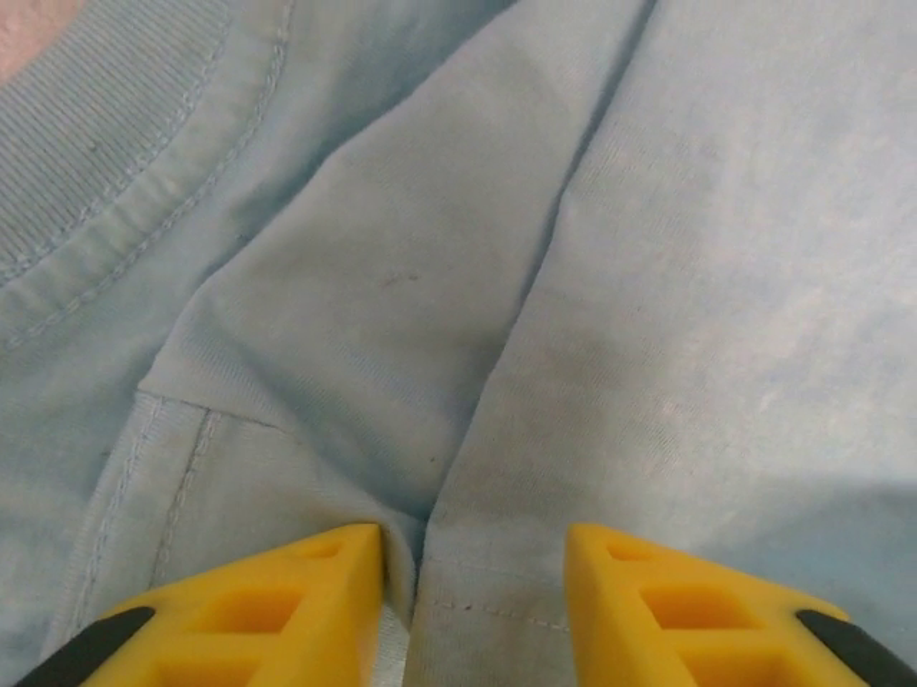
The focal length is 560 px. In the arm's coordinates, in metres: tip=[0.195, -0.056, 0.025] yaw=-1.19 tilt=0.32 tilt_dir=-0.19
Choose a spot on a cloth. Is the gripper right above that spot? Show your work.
Cloth: at (591, 275)
Spot straight below the gripper: (465, 532)
Gap right in the picture ≈ 0.022 m
Gap up in the picture ≈ 0.045 m
Picture right, in the arm's axes = (cos(yaw), sin(yaw)) = (cos(-1.19), sin(-1.19)) = (0.372, -0.928)
Picture up, in the arm's axes = (-sin(yaw), cos(yaw)) = (0.928, 0.372)
Move = gap right × picture right + gap up × picture up = 0.022 × (0.372, -0.928) + 0.045 × (0.928, 0.372) = (0.050, -0.004) m
New position = tip + move = (0.195, -0.056) + (0.050, -0.004) = (0.245, -0.060) m
Distance to move = √(0.050² + (-0.004)²) = 0.050 m
Lined up (within 0.02 m)? 0.050 ≥ 0.02, so no
